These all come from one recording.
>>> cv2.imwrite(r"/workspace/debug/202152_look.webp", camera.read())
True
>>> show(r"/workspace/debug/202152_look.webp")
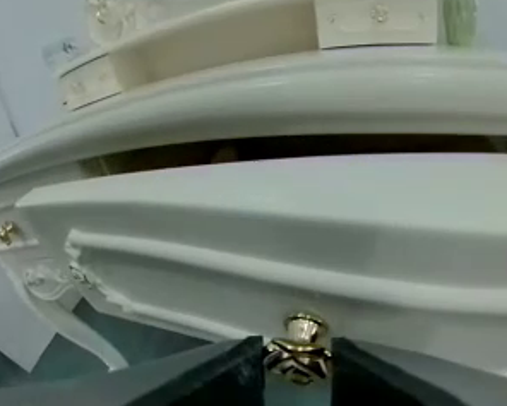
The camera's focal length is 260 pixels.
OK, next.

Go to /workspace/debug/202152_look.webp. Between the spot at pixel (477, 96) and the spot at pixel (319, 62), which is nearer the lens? The spot at pixel (477, 96).
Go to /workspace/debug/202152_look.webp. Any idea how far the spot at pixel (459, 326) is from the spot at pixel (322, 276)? 6.0 cm.
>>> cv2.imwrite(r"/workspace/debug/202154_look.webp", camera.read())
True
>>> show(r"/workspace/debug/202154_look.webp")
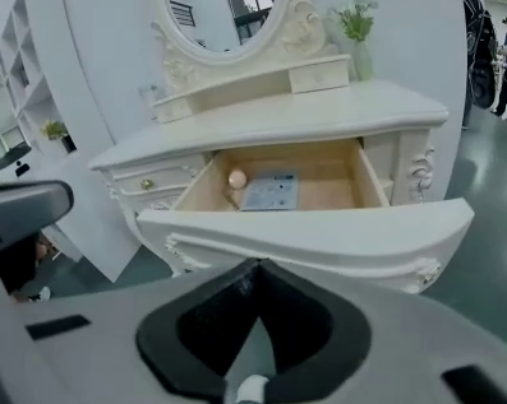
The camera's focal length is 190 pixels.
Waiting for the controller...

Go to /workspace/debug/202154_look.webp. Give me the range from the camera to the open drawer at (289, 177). 41.7 cm.
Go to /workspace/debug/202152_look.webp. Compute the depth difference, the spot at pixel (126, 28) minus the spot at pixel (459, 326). 42.0 cm.
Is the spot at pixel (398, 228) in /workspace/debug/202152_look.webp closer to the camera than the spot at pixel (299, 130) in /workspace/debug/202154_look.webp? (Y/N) Y.
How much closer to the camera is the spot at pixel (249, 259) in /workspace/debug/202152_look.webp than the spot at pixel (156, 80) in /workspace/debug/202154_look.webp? 58.6 cm.
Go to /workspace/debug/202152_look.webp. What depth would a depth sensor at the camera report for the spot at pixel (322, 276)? 9.4 cm.
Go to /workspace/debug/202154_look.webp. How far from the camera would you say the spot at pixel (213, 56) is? 57.2 cm.
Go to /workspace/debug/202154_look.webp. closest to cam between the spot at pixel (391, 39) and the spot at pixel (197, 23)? The spot at pixel (391, 39).
